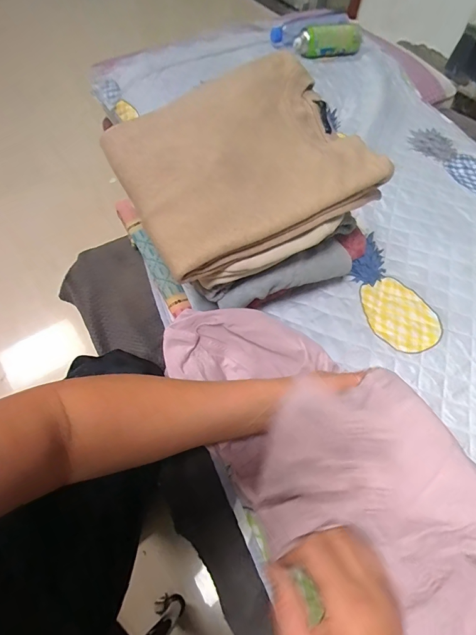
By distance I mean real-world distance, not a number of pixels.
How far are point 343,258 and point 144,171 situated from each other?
12.54 inches

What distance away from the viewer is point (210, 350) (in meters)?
0.487

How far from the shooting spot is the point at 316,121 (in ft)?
1.637

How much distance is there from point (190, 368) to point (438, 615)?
14.47 inches

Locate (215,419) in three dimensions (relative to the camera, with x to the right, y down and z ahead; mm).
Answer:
(-23, 103, 353)

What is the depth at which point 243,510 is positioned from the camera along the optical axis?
422 millimetres

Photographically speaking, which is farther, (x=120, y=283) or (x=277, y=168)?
(x=120, y=283)

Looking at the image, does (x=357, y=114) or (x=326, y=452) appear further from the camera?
(x=357, y=114)

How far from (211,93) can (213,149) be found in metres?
0.095

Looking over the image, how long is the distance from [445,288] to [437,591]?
441mm

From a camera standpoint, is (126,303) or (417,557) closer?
(417,557)

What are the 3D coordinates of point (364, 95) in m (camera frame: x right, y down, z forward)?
(0.348, -0.610, 0.962)

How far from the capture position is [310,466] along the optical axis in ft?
0.861

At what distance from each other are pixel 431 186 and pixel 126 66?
3.366ft

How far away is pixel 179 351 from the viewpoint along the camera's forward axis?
1.523 feet

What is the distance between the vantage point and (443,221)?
0.698 metres

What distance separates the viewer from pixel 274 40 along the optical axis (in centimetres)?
110.8

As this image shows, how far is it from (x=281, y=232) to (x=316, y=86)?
30.87 inches

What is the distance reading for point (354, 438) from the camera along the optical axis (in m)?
0.263

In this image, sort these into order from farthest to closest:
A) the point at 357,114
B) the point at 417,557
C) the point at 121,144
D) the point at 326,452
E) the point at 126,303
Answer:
the point at 357,114, the point at 126,303, the point at 121,144, the point at 417,557, the point at 326,452

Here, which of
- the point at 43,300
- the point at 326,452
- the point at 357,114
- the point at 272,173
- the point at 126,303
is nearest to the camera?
the point at 326,452

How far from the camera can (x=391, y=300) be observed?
0.585 meters

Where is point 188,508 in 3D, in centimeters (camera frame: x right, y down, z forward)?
(-6.4, 24.6, 45.2)
